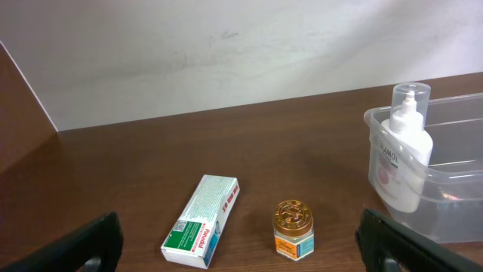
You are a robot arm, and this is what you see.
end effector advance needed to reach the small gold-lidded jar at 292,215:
4.4 in
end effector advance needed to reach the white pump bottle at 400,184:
5.2 in
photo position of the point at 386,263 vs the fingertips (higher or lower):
lower
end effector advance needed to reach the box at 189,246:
4.1 in
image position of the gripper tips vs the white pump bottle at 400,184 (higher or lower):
lower
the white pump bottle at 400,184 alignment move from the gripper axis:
right: 6.4 in; down: 3.2 in
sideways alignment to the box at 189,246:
left: 2.2 in
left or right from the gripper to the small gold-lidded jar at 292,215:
right
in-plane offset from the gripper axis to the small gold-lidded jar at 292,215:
right: 1.9 in; down: 4.1 in
